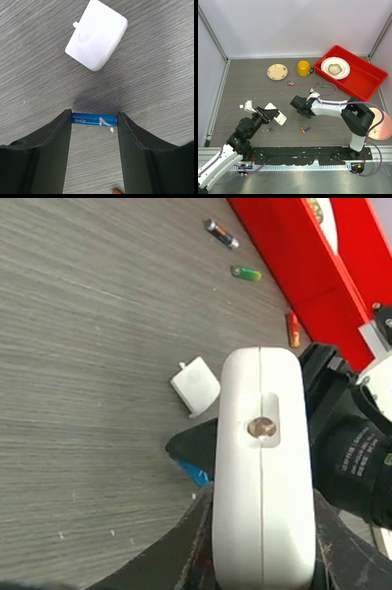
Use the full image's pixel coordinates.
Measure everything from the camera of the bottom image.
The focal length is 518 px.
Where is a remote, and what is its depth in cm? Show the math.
Location: (263, 461)
Edges: (212, 546), (315, 546)
Size in pixels = 315 - 212 = 103 px
Real size: about 1.8 cm
Distance = focal length * real size / size in pixels = 518 * 1.8 / 103 = 9.1 cm
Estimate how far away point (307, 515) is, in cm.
9.1
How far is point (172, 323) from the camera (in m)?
0.402
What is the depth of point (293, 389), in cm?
10.7
